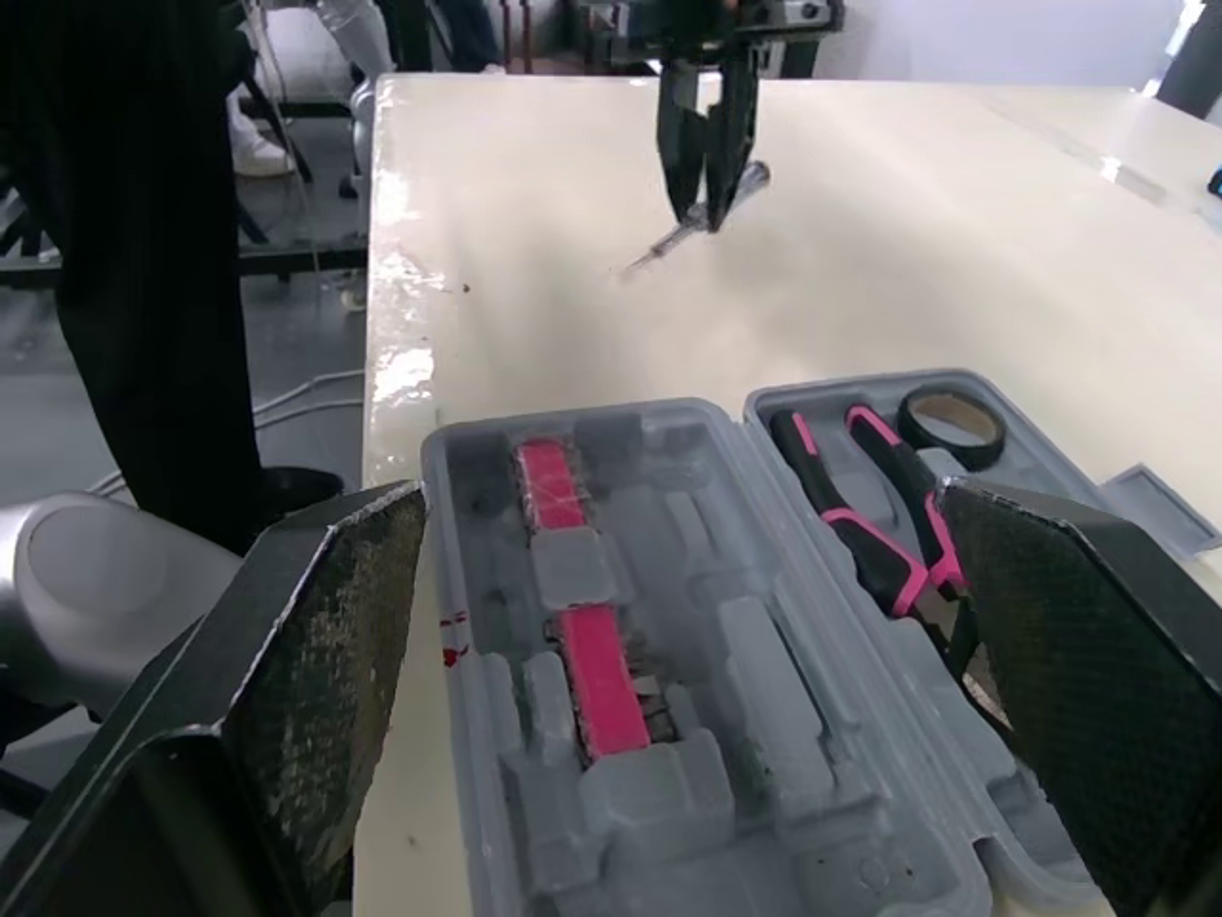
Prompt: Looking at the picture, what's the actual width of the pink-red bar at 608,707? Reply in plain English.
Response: The pink-red bar at 608,707 measures 0.016 m across.

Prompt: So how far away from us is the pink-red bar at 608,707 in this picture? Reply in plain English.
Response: The distance between the lens and the pink-red bar at 608,707 is 0.205 m.

